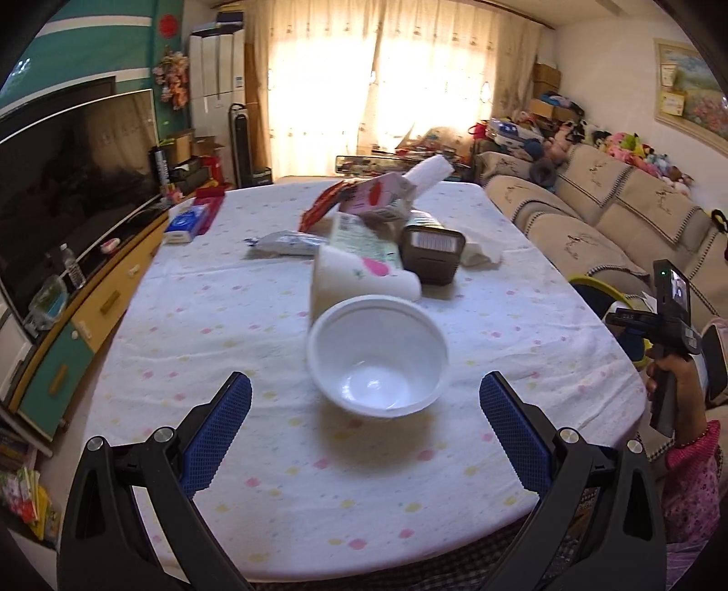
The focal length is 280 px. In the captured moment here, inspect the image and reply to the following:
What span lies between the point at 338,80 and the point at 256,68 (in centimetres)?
86.4

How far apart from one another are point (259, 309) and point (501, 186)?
6.626ft

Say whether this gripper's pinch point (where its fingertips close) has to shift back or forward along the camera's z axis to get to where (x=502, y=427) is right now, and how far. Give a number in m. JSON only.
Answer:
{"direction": "back", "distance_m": 0.048}

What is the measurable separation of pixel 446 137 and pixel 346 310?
9.678 feet

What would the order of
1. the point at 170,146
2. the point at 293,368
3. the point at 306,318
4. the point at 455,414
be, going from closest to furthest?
the point at 455,414
the point at 293,368
the point at 306,318
the point at 170,146

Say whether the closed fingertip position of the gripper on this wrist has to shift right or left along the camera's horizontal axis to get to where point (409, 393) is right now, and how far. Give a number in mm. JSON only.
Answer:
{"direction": "right", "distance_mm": 37}

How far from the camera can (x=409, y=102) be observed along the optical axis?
2.271 meters

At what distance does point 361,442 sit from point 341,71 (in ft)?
9.849

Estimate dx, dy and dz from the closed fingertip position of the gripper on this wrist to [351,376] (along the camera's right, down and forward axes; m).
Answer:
(-0.008, 0.027, 0.086)

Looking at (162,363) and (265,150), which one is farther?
(265,150)

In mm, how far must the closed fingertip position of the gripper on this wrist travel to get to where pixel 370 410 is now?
29

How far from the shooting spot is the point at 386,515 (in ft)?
0.445

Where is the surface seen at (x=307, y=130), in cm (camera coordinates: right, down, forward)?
(-55.7, -172.7, 246.6)

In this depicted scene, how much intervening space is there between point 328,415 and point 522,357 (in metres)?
0.184

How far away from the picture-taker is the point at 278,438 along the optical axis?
6.82 inches

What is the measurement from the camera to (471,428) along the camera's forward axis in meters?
0.182

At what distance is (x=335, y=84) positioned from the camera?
7.100 ft

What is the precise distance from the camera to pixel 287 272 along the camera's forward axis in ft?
1.042

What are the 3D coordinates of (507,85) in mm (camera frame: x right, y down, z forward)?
(1501, -2208, 1957)

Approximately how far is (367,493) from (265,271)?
0.852ft

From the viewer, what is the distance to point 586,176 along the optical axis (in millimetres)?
1409

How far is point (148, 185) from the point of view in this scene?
56.50 inches

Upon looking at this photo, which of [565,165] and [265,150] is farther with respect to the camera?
[265,150]

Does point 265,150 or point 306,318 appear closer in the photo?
point 306,318

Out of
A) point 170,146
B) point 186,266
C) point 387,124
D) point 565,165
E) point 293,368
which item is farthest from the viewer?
point 387,124

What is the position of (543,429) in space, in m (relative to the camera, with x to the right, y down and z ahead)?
(0.055, 0.039, 0.064)

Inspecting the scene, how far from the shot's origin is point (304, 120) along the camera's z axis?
94.26 inches
